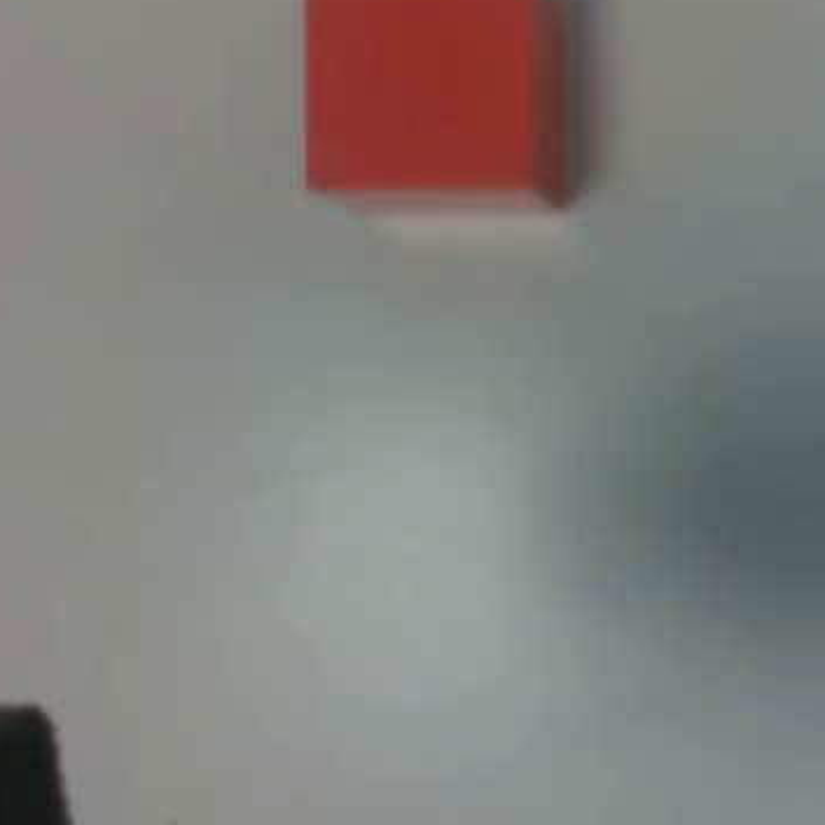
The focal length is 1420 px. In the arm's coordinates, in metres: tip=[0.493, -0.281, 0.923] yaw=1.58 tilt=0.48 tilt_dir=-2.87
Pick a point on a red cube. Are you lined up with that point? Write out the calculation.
Red cube: pixel (435, 45)
Where the gripper would land: (688, 599)
Gap right in the picture ≈ -0.041 m
Gap up in the picture ≈ 0.097 m
Picture right, in the arm's axes = (cos(yaw), sin(yaw)) = (cos(1.58), sin(1.58)) = (-0.009, 1.000)
Picture up, in the arm's axes = (-sin(yaw), cos(yaw)) = (-1.000, -0.009)
Move = gap right × picture right + gap up × picture up = -0.041 × (-0.009, 1.000) + 0.097 × (-1.000, -0.009) = (-0.097, -0.042) m
New position = tip + move = (0.493, -0.281) + (-0.097, -0.042) = (0.396, -0.323) m
Distance to move = √((-0.097)² + (-0.042)²) = 0.106 m
Lined up (within 0.02 m)? 0.106 ≥ 0.02, so no
